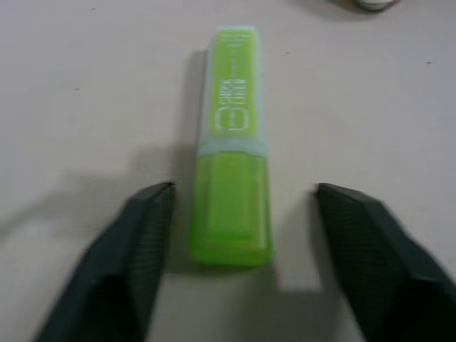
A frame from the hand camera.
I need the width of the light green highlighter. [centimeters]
2 cm, roughly.
